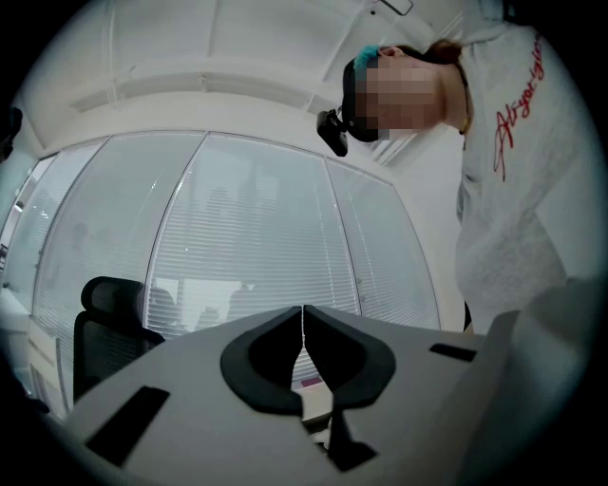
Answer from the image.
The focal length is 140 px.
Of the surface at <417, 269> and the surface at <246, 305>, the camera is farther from the surface at <417, 269>.
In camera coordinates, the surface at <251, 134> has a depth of 1.036 meters.
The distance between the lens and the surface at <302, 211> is 0.917 meters.
